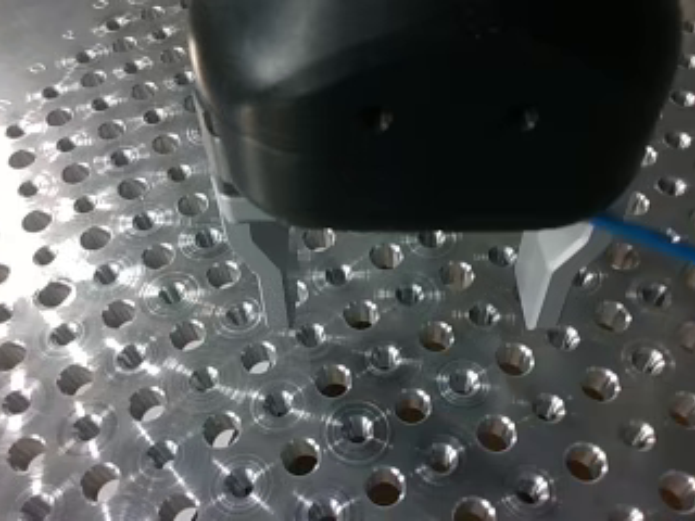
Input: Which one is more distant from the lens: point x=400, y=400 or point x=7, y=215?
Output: Point x=7, y=215.
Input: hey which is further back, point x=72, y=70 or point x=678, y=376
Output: Point x=72, y=70.
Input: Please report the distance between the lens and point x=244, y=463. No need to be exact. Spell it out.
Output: One hundred forty-nine millimetres.
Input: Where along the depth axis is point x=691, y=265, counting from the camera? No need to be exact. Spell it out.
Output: One hundred seventy-four millimetres.
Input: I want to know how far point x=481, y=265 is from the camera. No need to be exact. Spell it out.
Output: One hundred seventy-eight millimetres.
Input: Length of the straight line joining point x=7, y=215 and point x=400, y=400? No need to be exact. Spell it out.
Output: One hundred twenty-nine millimetres.
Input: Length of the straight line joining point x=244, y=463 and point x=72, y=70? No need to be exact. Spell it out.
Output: One hundred sixty-one millimetres.
